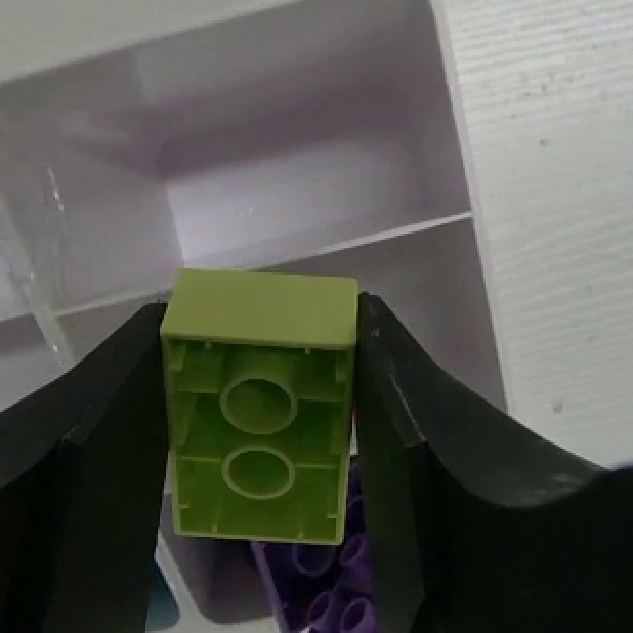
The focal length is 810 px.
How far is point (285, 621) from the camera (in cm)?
19.8
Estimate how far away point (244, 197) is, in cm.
28.5
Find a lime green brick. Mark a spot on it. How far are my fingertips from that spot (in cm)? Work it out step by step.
Where the fingertips would meet: at (264, 317), depth ≈ 14.9 cm
Lime green brick: at (259, 345), depth ≈ 13.0 cm
Forward = object depth - fingertip depth = 13.0 - 14.9 = -1.9 cm
Right of the fingertips ≈ 0.0 cm
Down from the fingertips ≈ 0.2 cm
Straight-line distance = √(forward² + right² + down²) = √((-1.9)² + 0.0² + 0.2²) = 1.9 cm
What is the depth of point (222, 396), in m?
0.13
